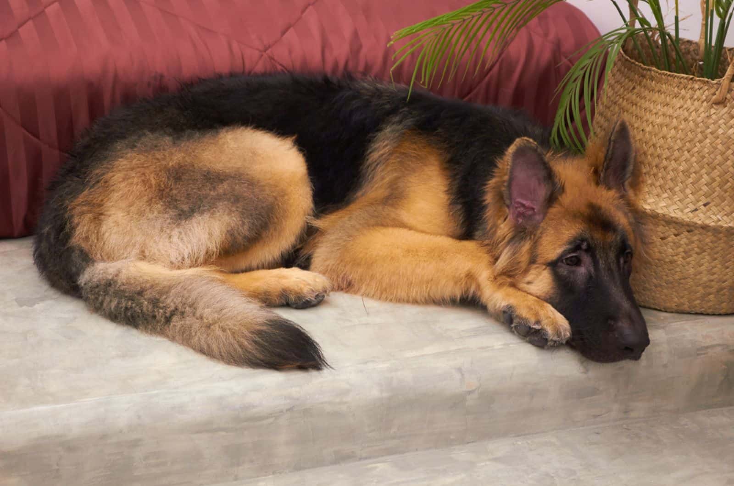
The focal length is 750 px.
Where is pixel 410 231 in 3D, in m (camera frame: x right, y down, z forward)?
(0.18, -0.05, 3.14)

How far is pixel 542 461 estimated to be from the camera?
2684mm

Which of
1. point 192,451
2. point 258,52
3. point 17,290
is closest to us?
point 192,451

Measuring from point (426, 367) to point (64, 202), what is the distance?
1.53 metres

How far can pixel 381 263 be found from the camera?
3.08 meters

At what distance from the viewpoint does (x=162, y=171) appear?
2994 mm

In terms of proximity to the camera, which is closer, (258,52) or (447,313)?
(447,313)

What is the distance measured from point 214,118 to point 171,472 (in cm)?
150

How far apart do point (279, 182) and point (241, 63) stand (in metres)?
0.86

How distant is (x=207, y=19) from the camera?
3.70m

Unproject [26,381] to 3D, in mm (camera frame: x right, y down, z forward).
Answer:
(-1087, 443, 2398)

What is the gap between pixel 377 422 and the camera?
263 cm

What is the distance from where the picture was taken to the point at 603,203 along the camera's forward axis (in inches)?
111

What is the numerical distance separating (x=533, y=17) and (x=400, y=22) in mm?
911

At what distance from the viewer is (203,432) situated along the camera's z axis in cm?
240

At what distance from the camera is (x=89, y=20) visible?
3.50 metres

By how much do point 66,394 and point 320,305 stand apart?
1.04 meters

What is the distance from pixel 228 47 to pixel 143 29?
1.31ft

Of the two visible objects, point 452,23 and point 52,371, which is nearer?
point 52,371

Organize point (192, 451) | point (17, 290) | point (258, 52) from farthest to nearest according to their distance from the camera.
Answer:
point (258, 52) → point (17, 290) → point (192, 451)

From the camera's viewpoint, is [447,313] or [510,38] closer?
[447,313]

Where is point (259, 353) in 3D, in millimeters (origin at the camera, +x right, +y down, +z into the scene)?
(-357, 367, 2502)

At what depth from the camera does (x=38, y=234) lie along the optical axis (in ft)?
9.85
